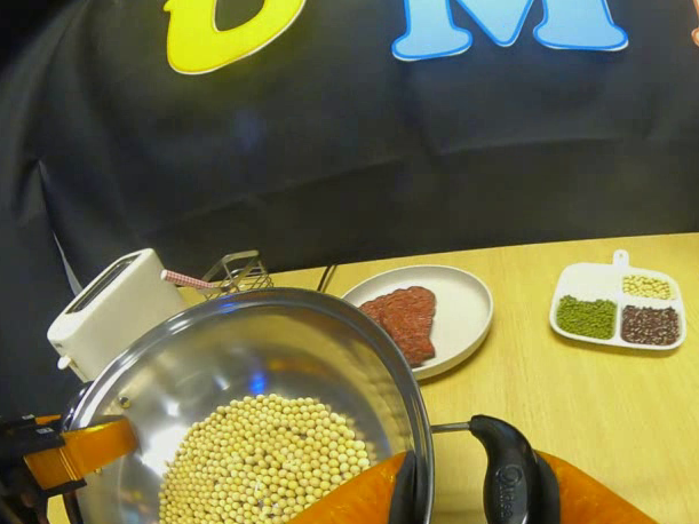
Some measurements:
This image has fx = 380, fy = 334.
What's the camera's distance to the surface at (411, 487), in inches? Around 4.0 inches
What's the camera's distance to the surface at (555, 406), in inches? Around 10.5 inches
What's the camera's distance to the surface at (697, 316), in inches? Around 10.9 inches
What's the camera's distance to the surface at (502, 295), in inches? Around 17.3 inches
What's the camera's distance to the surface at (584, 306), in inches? Around 13.9 inches
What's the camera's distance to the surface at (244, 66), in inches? Around 20.6 inches
